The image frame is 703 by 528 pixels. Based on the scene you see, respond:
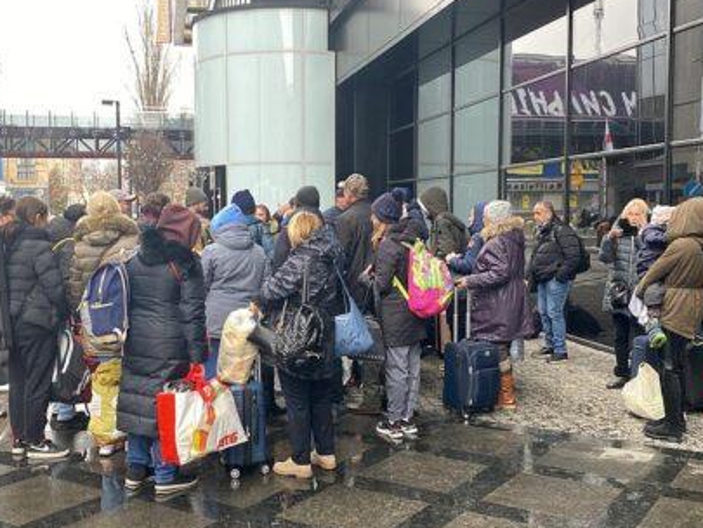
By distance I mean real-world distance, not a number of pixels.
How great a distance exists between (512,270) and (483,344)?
0.66 meters

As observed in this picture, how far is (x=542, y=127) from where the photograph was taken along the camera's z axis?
11420 mm

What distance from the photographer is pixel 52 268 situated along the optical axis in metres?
5.65

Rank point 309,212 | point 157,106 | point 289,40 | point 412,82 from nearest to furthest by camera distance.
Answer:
point 309,212 < point 412,82 < point 289,40 < point 157,106

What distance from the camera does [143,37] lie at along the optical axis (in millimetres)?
45971

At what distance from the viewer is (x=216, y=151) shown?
21.2 metres

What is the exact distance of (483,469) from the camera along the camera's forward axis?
5524 mm

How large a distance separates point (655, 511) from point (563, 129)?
6.98m

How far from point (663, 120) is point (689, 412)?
343 centimetres

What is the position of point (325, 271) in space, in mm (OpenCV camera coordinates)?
(-167, 50, 5251)

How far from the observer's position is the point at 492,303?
6842mm

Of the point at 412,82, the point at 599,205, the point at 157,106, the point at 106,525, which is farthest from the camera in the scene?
the point at 157,106

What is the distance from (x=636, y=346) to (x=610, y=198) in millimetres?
3011

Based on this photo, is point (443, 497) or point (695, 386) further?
point (695, 386)

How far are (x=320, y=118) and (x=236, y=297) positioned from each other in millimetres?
15039

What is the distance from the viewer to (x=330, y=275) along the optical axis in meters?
5.31

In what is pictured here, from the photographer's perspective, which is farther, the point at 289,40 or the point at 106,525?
the point at 289,40

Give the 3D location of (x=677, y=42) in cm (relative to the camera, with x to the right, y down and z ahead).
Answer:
(340, -231, 874)

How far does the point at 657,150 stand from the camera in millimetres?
8928

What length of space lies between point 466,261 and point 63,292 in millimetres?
3797

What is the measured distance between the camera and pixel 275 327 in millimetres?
5263

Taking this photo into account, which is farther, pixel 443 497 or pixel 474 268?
pixel 474 268

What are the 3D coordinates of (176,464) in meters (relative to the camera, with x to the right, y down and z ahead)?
(-1.08, 1.23, 5.00)
